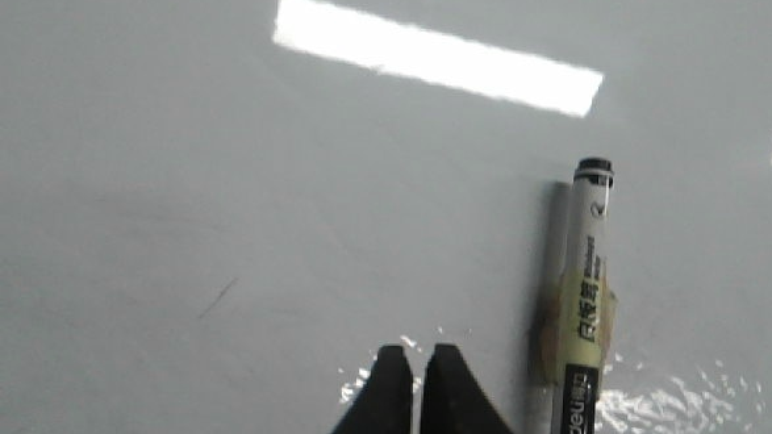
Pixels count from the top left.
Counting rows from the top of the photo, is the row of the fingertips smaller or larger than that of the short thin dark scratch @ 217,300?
The row number is larger for the fingertips.
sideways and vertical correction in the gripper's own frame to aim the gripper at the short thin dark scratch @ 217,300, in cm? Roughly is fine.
To line the gripper up with the short thin dark scratch @ 217,300 in its own frame, it should move 6 centimetres to the left and 3 centimetres down.
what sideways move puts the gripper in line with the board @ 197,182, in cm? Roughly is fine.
7 centimetres to the left to line up with the board @ 197,182.
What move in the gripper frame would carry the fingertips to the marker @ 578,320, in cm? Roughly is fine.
Measured from the fingertips in the tool frame, the marker @ 578,320 lies 6 centimetres to the right, 5 centimetres down and 11 centimetres forward.
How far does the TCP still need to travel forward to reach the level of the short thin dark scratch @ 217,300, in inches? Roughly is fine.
About 4 inches along the axis.
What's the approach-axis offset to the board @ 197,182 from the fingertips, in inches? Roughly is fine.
Something like 4 inches.
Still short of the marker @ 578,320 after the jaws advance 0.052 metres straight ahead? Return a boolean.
true
